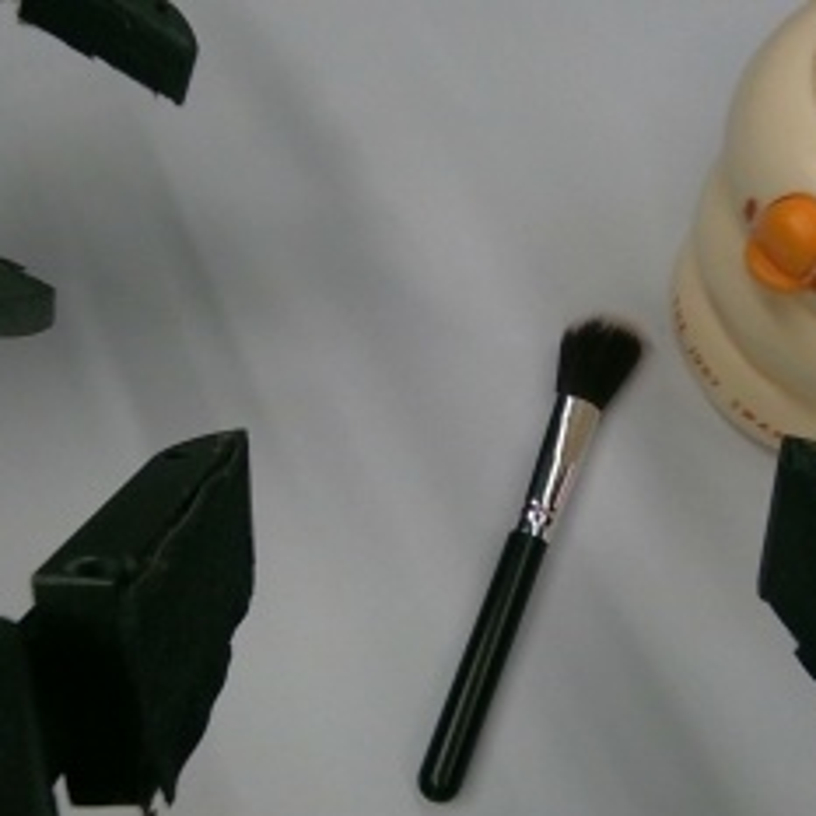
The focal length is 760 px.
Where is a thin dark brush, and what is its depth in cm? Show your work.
Pixel: (600, 348)
Edges: (560, 347), (629, 372)
Size in pixels = √((629 - 560)² + (372 - 347)²) = 73 px
Physical size ≈ 2.3 cm
Distance = focal length × physical size / size in pixels = 760 × 2.3 / 73 = 23.9 cm
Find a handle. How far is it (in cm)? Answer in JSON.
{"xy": [457, 730], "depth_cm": 19.9}
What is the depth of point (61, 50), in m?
0.329
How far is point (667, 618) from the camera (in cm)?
21.5
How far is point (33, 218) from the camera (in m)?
0.292
